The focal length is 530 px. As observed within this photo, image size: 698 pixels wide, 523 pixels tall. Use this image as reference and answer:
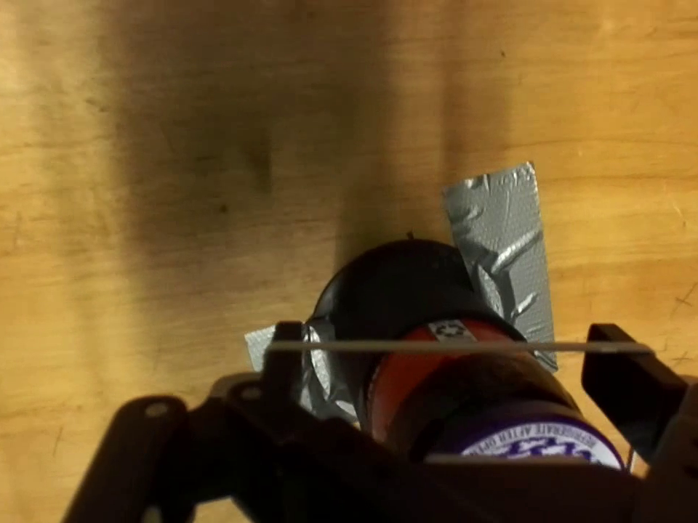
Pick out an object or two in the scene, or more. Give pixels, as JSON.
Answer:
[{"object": "thin tan rubber band", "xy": [328, 346]}]

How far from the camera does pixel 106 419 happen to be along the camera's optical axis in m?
0.270

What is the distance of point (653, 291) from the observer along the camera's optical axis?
12.11 inches

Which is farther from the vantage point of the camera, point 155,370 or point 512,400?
point 155,370

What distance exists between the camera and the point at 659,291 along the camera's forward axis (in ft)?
1.011

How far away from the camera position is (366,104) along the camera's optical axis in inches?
9.68

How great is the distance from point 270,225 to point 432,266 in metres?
0.081

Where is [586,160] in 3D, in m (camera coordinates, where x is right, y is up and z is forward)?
(0.121, 0.052, 0.275)

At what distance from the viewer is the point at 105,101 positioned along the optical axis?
0.226 meters

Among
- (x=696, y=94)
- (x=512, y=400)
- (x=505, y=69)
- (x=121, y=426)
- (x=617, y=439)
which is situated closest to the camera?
(x=121, y=426)

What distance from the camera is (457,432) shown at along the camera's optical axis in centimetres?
16.9

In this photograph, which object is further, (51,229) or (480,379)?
(51,229)

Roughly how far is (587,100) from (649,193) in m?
0.065

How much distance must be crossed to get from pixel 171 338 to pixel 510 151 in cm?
19.2

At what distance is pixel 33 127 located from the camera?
0.224 metres

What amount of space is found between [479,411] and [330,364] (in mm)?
118

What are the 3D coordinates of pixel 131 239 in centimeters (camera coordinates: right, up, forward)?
(-10.0, 1.0, 24.5)

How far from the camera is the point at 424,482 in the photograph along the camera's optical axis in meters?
0.078
